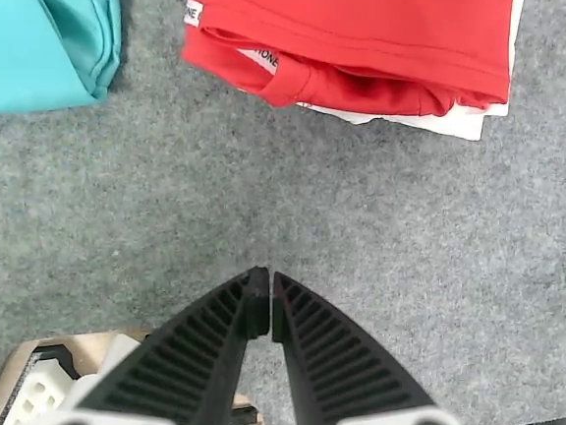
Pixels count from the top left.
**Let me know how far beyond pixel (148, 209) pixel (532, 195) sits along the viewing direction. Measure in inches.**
roughly 1.5 inches

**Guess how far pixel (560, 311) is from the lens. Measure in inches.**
roughly 11.2 inches

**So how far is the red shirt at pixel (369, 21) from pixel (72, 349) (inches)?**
roughly 8.7 inches

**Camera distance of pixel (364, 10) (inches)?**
roughly 7.5 inches

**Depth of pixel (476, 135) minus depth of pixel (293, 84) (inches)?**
roughly 2.7 inches

